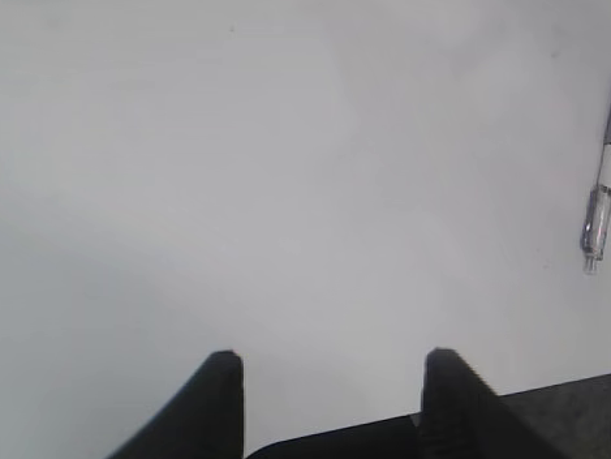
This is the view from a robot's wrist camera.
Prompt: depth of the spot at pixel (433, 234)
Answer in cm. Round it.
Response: 43 centimetres

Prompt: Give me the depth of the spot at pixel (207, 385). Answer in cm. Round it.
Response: 10 centimetres

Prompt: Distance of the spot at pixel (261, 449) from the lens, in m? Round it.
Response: 0.40 metres

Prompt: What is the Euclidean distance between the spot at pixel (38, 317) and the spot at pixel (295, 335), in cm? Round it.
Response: 15 centimetres

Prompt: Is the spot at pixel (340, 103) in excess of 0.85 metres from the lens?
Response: no

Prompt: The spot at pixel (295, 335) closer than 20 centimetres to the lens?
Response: no

